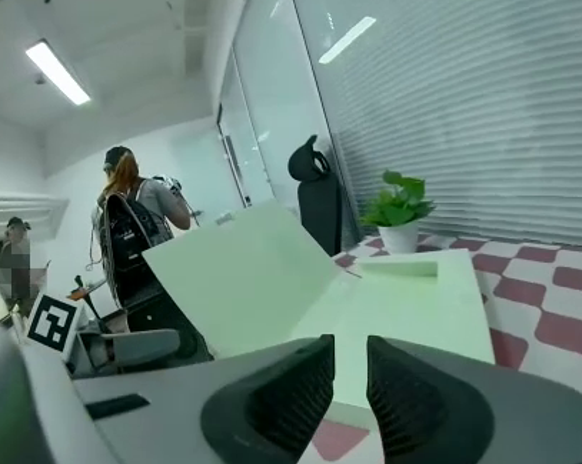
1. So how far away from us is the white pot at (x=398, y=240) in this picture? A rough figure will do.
48 cm
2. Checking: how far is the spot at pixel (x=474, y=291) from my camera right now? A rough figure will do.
21 cm
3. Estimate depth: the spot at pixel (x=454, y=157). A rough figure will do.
44 cm
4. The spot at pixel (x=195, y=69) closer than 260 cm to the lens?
no
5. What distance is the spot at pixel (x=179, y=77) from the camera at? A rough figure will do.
324 cm
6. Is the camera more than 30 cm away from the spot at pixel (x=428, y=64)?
yes
